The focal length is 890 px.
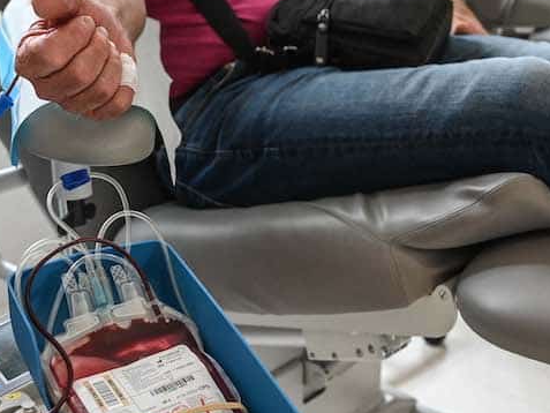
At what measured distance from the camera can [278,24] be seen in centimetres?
130

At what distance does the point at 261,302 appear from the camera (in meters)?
1.07

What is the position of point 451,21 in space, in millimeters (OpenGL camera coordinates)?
(261, 277, -1354)

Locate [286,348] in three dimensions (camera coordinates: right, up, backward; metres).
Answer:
(0.01, -0.21, -1.36)

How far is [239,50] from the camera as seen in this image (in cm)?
129

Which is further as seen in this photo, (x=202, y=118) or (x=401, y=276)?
(x=202, y=118)

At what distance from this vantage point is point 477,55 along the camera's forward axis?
1.38m

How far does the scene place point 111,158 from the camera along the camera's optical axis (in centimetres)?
74

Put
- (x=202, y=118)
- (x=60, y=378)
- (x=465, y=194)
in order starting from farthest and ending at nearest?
(x=202, y=118) > (x=465, y=194) > (x=60, y=378)

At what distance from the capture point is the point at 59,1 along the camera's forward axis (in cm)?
70

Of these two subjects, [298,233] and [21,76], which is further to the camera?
[298,233]

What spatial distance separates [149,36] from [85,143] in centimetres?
34

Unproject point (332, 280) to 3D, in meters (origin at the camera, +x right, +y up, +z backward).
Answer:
(0.06, -0.08, -1.01)

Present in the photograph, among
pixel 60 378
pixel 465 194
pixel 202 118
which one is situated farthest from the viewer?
pixel 202 118

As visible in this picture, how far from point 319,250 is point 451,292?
144mm

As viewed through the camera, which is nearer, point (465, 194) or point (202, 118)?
point (465, 194)

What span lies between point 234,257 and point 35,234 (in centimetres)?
130

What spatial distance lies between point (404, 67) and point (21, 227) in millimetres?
1286

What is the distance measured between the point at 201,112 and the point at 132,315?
0.50 metres

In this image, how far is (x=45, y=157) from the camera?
0.75 metres

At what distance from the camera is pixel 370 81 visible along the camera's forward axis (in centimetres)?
111

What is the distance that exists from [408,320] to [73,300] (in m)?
0.41

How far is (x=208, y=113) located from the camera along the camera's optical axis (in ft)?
3.89
